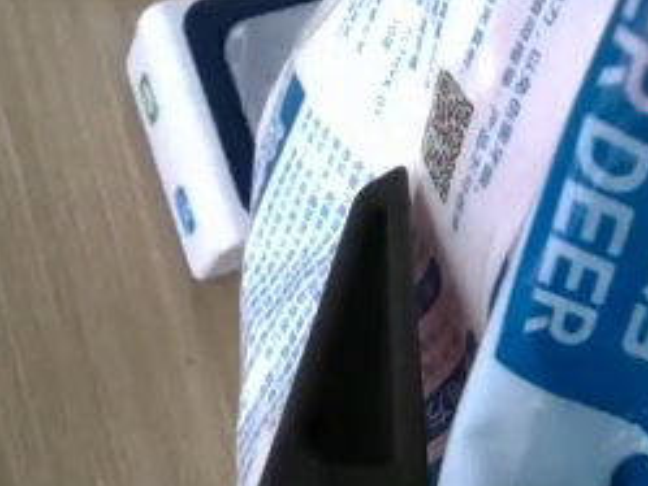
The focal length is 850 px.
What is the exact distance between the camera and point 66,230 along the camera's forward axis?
0.341m

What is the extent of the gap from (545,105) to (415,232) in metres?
0.029

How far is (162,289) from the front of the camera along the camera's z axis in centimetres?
34.4

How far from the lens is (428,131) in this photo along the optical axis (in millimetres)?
107

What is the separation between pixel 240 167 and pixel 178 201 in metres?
0.041

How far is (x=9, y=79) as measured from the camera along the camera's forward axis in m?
0.349

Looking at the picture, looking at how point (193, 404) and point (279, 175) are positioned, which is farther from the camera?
point (193, 404)

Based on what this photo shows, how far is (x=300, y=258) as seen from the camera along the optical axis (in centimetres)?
13.8

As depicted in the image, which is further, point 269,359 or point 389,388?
point 269,359

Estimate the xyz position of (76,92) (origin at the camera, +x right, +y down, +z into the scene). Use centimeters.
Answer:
(-9.9, -6.1, 35.4)

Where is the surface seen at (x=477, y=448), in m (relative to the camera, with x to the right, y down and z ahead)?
(0.012, 0.016, 0.066)

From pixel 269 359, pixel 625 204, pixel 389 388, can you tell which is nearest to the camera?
pixel 625 204

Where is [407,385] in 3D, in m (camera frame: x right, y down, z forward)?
(0.009, 0.014, 0.084)

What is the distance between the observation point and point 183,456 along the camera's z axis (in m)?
0.332

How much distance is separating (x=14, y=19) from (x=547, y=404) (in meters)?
0.341

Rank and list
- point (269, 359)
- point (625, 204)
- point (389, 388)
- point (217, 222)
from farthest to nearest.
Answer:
point (217, 222) → point (269, 359) → point (389, 388) → point (625, 204)

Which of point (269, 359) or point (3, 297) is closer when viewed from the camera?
point (269, 359)

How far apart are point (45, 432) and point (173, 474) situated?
4.9 centimetres

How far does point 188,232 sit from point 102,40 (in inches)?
3.74

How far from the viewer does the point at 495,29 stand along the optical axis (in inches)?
3.64

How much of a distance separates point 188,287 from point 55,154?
0.074 meters

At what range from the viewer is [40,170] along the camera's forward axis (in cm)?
34.3

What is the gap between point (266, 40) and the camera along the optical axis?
315 millimetres
